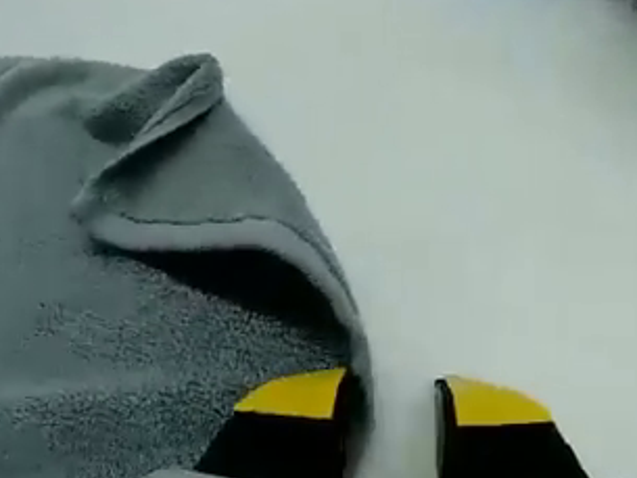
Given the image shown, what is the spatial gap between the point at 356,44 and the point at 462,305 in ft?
0.552

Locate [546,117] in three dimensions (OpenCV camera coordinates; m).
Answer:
(0.107, -0.055, 0.182)

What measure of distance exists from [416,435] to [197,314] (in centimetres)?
7.5

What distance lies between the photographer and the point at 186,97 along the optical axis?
17.9cm

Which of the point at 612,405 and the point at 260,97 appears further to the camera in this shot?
the point at 260,97

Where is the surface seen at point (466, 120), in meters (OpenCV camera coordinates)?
(0.067, -0.054, 0.187)

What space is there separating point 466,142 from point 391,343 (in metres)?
0.096

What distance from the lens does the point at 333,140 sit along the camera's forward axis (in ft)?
0.619

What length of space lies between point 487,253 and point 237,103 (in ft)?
0.467

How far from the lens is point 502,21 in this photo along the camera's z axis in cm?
23.9

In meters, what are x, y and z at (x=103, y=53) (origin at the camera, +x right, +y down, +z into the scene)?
(-0.162, -0.125, 0.273)

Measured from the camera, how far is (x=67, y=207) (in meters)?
0.167

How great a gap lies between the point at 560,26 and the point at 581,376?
0.233 metres

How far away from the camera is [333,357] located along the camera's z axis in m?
0.124

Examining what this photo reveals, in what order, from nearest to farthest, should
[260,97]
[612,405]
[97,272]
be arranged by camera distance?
[612,405] → [97,272] → [260,97]

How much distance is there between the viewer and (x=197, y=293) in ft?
0.461

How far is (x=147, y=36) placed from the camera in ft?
0.907

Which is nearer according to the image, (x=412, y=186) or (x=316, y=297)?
(x=316, y=297)

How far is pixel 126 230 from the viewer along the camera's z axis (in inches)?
6.11

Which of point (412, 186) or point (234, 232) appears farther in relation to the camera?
point (412, 186)

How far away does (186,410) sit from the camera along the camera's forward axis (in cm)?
11.9

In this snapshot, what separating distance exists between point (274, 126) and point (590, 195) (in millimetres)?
142

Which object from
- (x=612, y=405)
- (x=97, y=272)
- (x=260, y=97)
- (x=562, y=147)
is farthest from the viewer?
(x=260, y=97)
